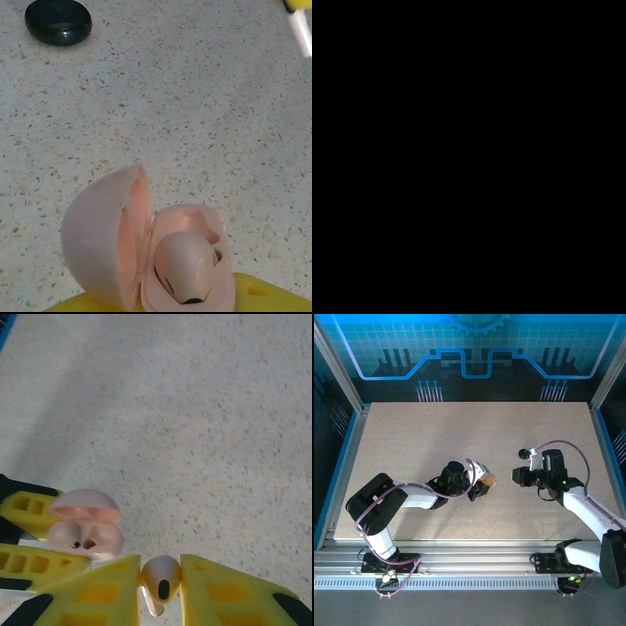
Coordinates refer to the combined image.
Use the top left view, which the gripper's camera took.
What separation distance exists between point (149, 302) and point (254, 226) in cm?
14.0

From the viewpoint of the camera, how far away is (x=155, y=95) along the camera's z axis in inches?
9.91

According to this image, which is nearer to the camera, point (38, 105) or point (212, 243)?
point (212, 243)

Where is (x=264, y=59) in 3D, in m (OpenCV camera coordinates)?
(0.099, -0.088, 0.301)

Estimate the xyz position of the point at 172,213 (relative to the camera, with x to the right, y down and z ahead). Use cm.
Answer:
(0.5, 1.6, 9.5)

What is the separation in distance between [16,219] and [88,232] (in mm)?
129

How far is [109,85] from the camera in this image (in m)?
0.251

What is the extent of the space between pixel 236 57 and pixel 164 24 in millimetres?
73

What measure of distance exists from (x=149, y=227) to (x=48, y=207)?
0.109m

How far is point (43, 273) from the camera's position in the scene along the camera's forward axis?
0.533ft

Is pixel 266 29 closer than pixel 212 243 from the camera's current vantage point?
No

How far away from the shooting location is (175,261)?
6.6cm

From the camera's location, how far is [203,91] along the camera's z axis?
0.261m

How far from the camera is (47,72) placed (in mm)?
252

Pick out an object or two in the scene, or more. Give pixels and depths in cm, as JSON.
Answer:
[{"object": "black puck", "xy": [58, 21], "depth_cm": 26.1}]

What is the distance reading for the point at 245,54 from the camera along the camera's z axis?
0.302m

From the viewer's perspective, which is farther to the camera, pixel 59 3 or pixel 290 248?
pixel 59 3

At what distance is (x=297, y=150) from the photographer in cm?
23.5
